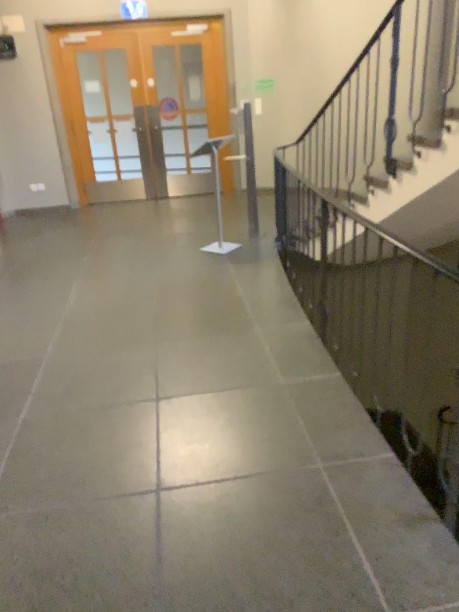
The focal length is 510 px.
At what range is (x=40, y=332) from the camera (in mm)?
3510

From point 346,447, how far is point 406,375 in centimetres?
45

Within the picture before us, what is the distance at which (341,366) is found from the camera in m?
2.71

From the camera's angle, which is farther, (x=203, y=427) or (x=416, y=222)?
(x=416, y=222)

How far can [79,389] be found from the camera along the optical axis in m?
2.78

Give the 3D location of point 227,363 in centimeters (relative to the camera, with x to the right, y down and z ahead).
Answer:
(-1, 37, 294)

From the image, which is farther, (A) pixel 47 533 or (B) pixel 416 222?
(B) pixel 416 222

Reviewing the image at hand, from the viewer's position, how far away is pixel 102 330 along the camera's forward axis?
3.46 metres

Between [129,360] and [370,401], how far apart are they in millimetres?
1441

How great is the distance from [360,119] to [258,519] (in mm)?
3046

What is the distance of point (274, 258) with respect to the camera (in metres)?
4.66

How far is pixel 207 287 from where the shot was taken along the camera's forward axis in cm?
409

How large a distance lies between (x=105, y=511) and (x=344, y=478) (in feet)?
3.13

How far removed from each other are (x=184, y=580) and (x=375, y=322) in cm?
128

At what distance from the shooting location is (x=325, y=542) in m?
1.76

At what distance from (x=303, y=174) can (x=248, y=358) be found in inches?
85.5

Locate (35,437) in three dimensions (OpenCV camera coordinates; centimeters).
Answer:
(-92, 66, 242)

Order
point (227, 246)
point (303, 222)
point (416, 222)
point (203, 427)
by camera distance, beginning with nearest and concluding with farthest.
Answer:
point (203, 427) < point (303, 222) < point (416, 222) < point (227, 246)

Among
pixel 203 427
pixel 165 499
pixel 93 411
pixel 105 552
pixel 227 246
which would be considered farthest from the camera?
pixel 227 246

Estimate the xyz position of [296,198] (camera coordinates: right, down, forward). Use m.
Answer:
(0.45, -0.67, 3.36)

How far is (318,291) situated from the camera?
10.6 feet

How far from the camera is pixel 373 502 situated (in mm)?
1911

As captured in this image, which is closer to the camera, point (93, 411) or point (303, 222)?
point (93, 411)
